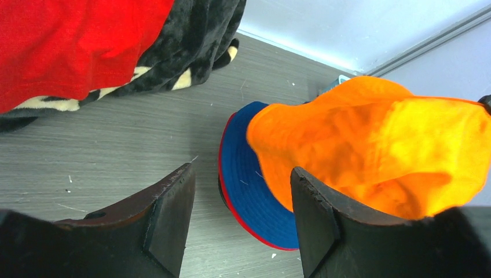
(1) Printed on a clear overhead transparency and flipped over, which side of the orange hat at [392, 145] would the blue hat at [263, 216] show up on, right or left?
Solution: right
(2) Would moving the blue hat at [263, 216] leftward in the camera view bring it horizontally closer to the orange hat at [392, 145]?
Solution: no
(3) If a photographer sorted just the blue hat at [263, 216] and the orange hat at [392, 145] into near and far layers, would the orange hat at [392, 145] go in the foreground or the background?
Solution: the foreground
(4) In standard image coordinates, where y grows downward, which of the orange hat at [392, 145] or the blue hat at [263, 216] has the larger y value?
Solution: the blue hat
